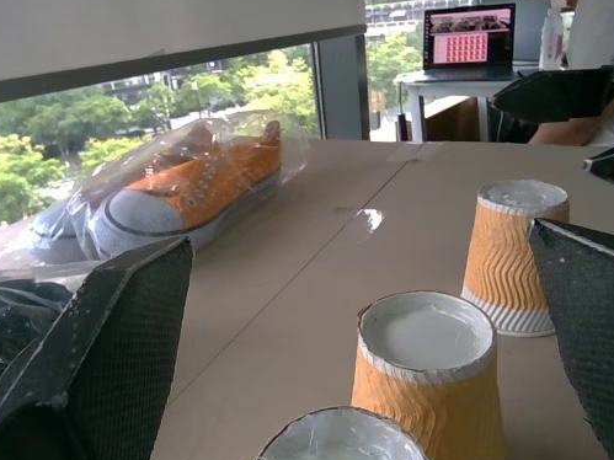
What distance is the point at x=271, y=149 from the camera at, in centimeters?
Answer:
Around 53.8 centimeters
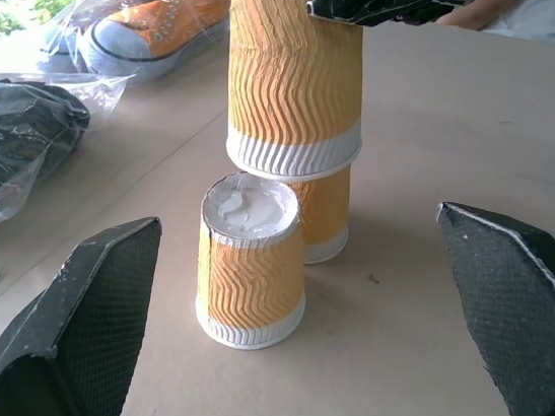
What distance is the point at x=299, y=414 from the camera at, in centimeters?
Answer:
Around 20.5 centimeters
